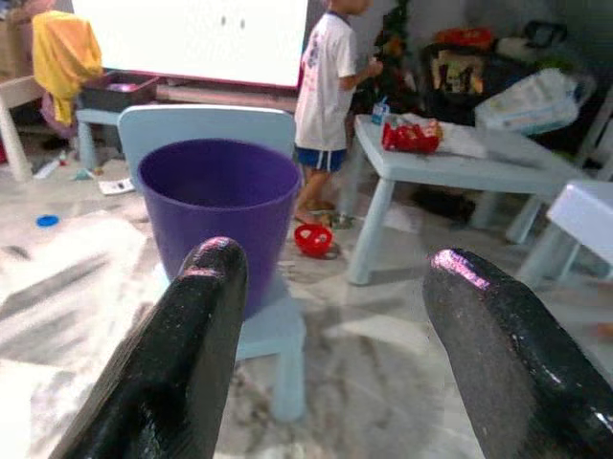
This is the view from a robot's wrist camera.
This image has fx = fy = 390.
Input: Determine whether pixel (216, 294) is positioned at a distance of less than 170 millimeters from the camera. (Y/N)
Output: Y.
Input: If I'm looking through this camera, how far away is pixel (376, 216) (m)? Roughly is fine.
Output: It's 1.21 meters away.
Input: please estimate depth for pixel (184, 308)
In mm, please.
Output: I'd estimate 65 millimeters.
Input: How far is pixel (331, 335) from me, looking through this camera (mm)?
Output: Around 1136 millimeters.
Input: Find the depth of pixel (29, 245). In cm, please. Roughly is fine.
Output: Roughly 131 centimeters.
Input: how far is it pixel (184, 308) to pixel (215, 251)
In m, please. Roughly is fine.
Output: About 0.02 meters, straight-line.
